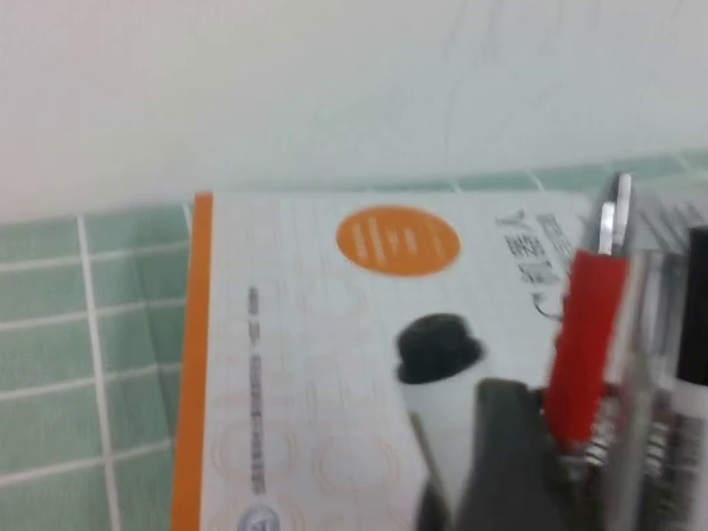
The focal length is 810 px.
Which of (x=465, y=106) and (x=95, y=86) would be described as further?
(x=465, y=106)

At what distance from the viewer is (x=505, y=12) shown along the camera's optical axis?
38.6 centimetres

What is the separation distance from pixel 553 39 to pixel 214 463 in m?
0.272

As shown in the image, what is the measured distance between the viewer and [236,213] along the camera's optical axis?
0.360 metres

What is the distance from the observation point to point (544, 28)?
39.8cm

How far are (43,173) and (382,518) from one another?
0.234 meters

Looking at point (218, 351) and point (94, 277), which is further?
point (94, 277)

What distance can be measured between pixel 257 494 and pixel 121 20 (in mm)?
207

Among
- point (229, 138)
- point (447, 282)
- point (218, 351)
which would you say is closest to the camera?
point (218, 351)

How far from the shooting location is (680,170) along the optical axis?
18.21 inches

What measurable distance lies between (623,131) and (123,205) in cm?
27.2

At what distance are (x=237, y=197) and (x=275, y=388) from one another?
4.96 inches

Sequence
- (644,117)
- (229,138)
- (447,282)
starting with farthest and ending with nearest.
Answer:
(644,117)
(229,138)
(447,282)

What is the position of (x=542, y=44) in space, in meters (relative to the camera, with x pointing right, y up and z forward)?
(0.094, 0.110, 0.403)

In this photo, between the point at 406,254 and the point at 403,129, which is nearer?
the point at 406,254

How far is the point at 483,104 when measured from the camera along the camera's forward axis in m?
0.416

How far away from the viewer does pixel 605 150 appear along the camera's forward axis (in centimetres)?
45.9

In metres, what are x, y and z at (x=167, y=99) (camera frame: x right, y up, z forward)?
(-0.083, 0.074, 0.365)

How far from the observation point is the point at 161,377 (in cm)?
31.8

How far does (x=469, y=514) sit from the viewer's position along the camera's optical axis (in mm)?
76

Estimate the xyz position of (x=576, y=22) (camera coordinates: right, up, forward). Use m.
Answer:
(0.109, 0.120, 0.401)

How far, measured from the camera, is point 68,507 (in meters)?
0.269

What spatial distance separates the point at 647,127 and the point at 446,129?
0.124 metres
